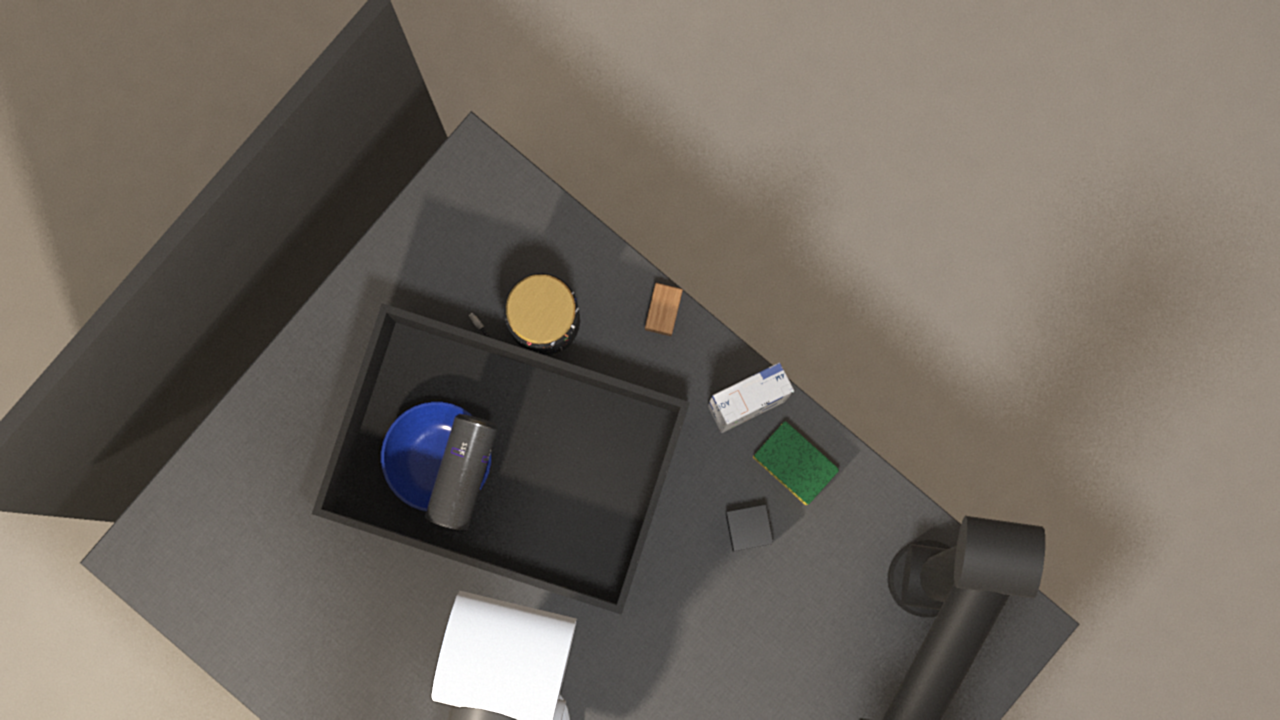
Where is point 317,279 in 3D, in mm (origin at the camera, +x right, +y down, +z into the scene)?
(-470, -117, 3619)

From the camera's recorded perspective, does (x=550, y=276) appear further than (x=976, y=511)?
No

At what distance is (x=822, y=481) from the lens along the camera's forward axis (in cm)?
299.0

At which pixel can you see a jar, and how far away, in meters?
[542, 314], 2.901 meters

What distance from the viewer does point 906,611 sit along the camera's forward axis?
9.832ft

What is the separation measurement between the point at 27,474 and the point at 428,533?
48.2 cm

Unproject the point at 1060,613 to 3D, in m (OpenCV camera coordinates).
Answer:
(0.509, 0.307, 3.008)

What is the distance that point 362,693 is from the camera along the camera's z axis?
299.6cm

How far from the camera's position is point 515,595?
300.7 cm

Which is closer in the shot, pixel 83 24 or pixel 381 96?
pixel 381 96

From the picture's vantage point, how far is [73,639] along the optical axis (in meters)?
3.896

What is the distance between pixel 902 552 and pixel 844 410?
963 millimetres

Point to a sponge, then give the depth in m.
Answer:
(796, 463), 2.992 m

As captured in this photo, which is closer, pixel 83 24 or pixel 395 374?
pixel 395 374

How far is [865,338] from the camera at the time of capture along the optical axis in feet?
12.931

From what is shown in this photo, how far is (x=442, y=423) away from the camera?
9.885 ft

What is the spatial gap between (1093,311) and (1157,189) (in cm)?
22.2

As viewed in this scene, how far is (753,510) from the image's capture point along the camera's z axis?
2969 millimetres

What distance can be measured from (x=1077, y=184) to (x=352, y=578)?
1.518 m
